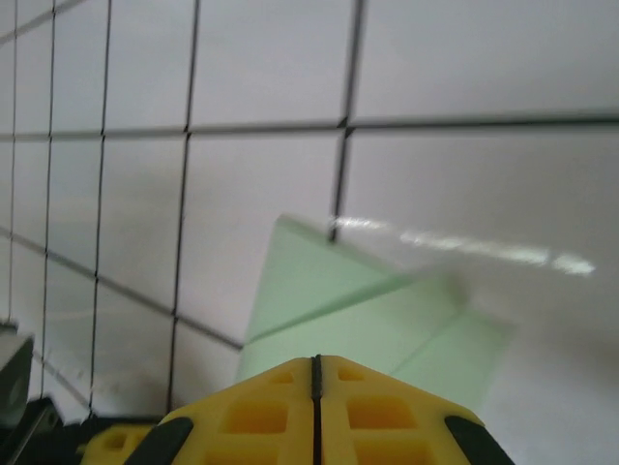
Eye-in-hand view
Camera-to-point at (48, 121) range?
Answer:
About 32.3 centimetres
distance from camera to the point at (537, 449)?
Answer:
About 10.4 centimetres
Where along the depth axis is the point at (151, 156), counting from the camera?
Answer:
About 22.2 centimetres
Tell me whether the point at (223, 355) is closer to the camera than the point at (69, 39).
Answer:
Yes
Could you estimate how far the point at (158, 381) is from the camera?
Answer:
About 22.4 centimetres
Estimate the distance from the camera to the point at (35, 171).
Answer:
About 34.6 centimetres
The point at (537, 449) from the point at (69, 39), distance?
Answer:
About 37.8 centimetres
